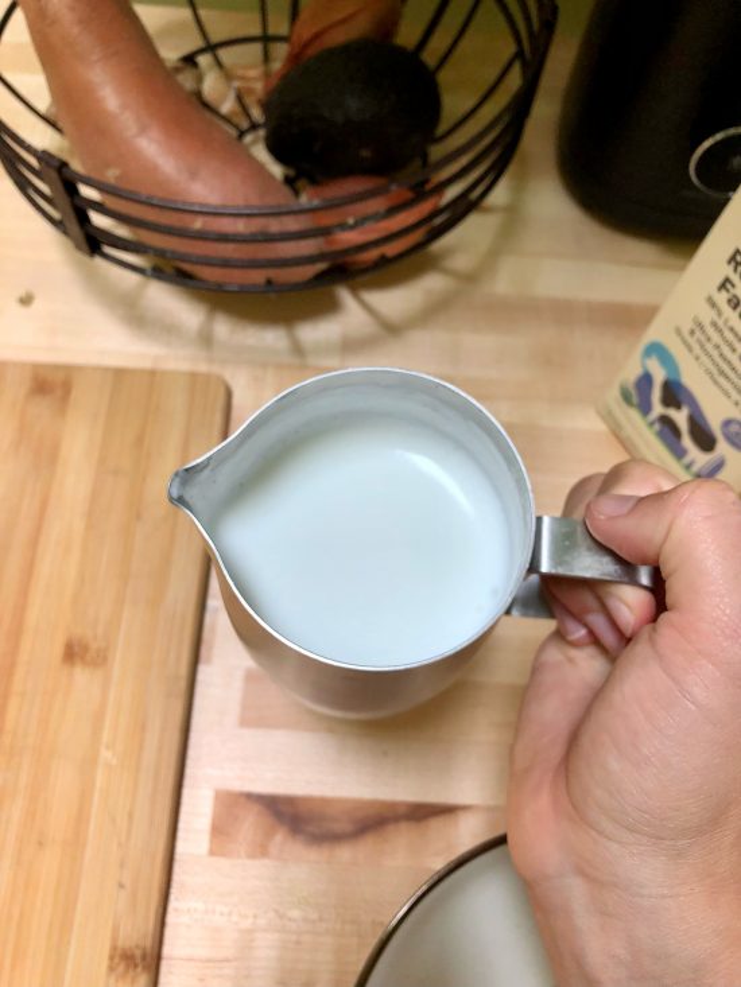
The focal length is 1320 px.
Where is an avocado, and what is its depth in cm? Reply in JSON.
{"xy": [353, 112], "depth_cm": 65.0}
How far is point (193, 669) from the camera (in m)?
0.62
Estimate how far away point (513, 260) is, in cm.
74.4
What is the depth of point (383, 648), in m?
0.56
